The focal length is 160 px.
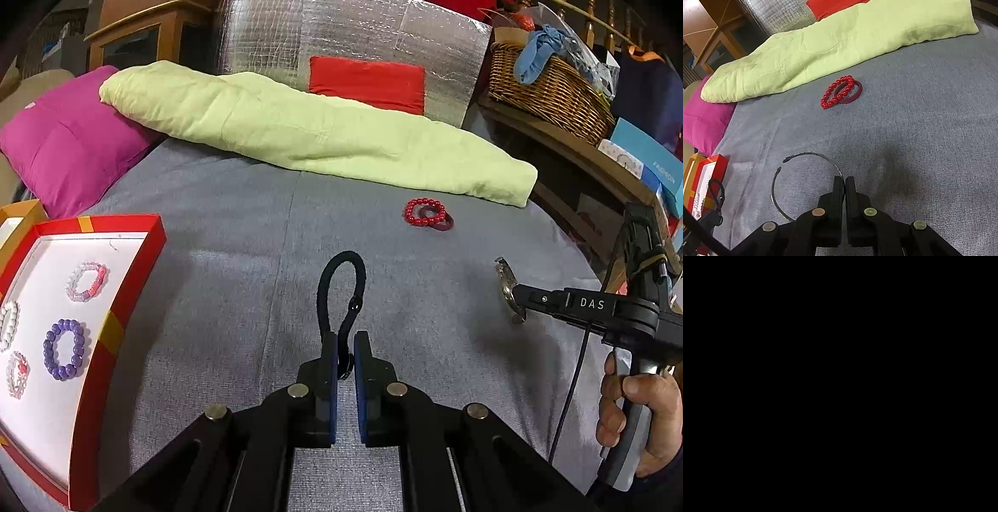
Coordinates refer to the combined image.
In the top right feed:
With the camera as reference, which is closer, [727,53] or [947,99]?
[947,99]

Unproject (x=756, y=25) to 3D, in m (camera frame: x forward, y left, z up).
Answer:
(0.758, 0.533, 0.669)

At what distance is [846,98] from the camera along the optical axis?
23.5cm

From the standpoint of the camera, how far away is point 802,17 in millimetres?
748

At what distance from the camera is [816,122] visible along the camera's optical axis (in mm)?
242

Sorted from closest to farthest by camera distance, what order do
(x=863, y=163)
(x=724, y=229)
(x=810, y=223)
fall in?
1. (x=810, y=223)
2. (x=863, y=163)
3. (x=724, y=229)

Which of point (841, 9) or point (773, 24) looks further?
point (773, 24)

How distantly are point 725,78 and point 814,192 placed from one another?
1.580ft

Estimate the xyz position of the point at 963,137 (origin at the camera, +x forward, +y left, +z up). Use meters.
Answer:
(0.124, -0.122, -0.007)

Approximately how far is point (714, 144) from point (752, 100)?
0.714 feet

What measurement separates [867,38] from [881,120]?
205 millimetres

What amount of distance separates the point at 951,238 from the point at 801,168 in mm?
184

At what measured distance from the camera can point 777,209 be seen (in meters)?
0.169

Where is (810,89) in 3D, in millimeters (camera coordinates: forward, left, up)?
(328, 63, 82)

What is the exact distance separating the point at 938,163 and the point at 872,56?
0.248 m

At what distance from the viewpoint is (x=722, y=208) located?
0.743 feet

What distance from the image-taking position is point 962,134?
4.97 inches

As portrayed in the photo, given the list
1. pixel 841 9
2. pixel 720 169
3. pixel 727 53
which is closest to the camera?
pixel 720 169

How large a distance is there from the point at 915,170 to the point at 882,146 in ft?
0.144

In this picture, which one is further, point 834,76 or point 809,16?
point 809,16

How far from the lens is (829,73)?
336 millimetres

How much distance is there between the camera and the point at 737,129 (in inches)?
16.31

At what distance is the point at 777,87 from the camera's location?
389 mm
